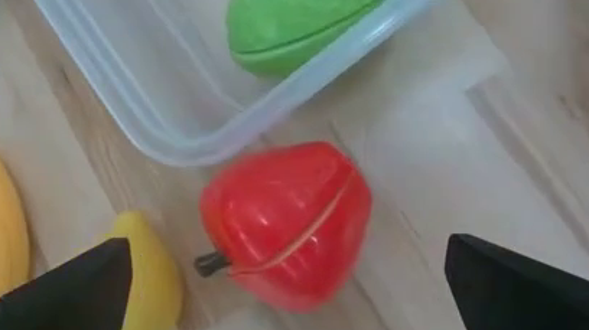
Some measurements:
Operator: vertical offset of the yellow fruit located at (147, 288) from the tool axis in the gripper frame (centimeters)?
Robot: down: 4.8
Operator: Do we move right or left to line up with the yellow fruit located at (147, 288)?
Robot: left
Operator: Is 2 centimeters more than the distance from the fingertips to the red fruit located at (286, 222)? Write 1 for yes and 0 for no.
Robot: 0
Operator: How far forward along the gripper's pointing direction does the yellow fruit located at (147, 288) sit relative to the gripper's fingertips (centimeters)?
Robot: 5.6
